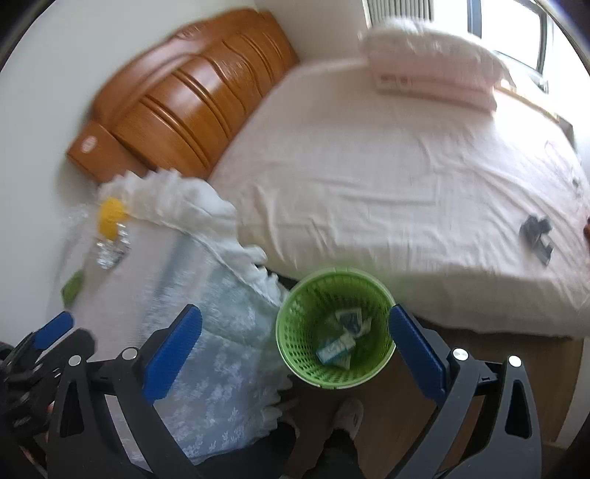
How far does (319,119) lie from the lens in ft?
2.744

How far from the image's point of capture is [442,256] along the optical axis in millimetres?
463

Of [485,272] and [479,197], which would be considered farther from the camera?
[479,197]

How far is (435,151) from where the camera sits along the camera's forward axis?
62.4 cm

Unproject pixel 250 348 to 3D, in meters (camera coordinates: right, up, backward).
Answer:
(-0.096, -0.228, -0.449)

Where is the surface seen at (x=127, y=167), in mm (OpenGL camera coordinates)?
(-535, 239, -550)

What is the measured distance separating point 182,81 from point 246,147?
399 millimetres

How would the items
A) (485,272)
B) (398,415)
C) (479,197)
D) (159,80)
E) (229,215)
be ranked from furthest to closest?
(398,415) > (159,80) > (479,197) > (485,272) > (229,215)

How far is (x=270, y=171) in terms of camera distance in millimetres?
751

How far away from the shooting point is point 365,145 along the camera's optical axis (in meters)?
0.707

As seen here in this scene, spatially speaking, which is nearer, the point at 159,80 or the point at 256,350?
the point at 256,350

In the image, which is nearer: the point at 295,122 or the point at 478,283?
the point at 478,283

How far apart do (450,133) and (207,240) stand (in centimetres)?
89.6

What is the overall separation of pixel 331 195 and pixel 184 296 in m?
0.487

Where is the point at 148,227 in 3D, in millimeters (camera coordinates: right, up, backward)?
(-244, 24, -323)

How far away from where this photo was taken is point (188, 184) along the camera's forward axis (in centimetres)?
33.1

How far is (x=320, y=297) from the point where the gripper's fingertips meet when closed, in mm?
495

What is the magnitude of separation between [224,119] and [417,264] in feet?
2.938

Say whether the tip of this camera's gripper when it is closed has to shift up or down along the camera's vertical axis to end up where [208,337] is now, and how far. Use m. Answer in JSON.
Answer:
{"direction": "down", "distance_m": 0.123}

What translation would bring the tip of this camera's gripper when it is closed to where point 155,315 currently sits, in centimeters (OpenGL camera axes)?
(-19.3, -6.5, -13.0)

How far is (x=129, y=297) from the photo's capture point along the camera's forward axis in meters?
0.269

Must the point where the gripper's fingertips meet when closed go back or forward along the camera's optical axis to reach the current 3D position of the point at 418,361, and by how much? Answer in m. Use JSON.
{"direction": "back", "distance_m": 0.055}

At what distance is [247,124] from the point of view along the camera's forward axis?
94.9 centimetres

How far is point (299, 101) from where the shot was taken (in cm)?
94.6

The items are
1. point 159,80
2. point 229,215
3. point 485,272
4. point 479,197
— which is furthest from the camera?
point 159,80

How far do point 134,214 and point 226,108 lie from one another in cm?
69.9

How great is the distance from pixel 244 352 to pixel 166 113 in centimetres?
78.3
